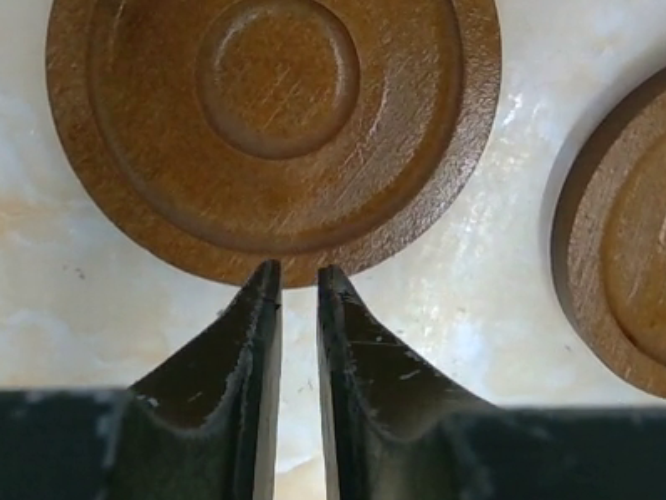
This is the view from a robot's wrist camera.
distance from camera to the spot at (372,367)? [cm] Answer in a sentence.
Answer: The spot at (372,367) has a depth from the camera of 9.0cm.
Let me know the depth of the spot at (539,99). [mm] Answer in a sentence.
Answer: Seen from the camera, the spot at (539,99) lies at a depth of 175mm.
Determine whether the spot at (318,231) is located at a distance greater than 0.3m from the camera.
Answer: No.
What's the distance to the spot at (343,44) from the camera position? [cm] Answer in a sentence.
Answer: From where the picture was taken, the spot at (343,44) is about 15.5cm away.
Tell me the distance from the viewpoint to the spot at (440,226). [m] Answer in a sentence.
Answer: The camera is separated from the spot at (440,226) by 0.187m.
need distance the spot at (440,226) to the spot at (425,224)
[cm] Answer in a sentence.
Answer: From the spot at (440,226) to the spot at (425,224) it is 1.3cm.
